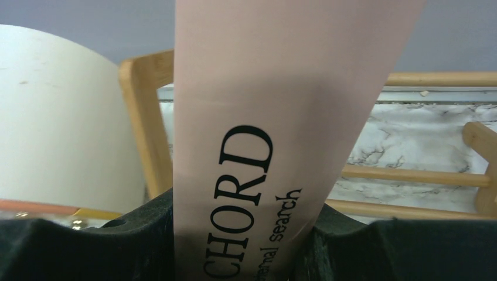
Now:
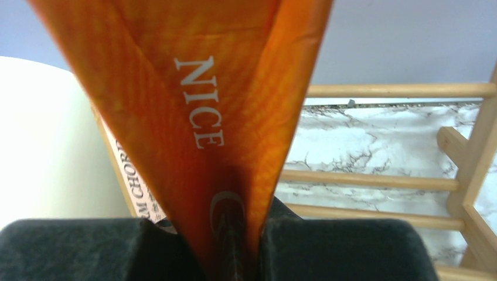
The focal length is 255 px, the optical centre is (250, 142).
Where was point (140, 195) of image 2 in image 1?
hidden
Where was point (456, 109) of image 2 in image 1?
[474, 108]
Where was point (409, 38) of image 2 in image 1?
[429, 30]
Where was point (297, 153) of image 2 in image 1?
hidden
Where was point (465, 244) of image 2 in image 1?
hidden
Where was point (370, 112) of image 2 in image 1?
[383, 108]
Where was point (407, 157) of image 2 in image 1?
[421, 155]
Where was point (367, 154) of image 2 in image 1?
[380, 150]
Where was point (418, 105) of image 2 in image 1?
[433, 103]
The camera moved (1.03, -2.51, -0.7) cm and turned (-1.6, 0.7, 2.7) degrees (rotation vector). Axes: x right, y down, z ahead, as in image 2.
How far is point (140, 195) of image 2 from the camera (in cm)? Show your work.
Same point in image 1: hidden, so can't triangulate
Estimated depth: about 18.8 cm
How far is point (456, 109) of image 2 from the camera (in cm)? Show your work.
Same point in image 1: (474, 108)
Lens distortion: small
Without the rotation = (474, 108) rotated by (1.6, -0.7, -2.7) degrees = (468, 91)
Disparity in y = 91 - 109 = -18 px
Pixels from centre = 91 - 142 = -51 px
Depth = (focal length * move down - pixels from centre * move ahead) / disparity = (255 * (-2.51) - (-51) * (-0.7)) / (-18) = (-640.05 - 35.7) / (-18) = -675.75 / (-18) = 37.5 cm
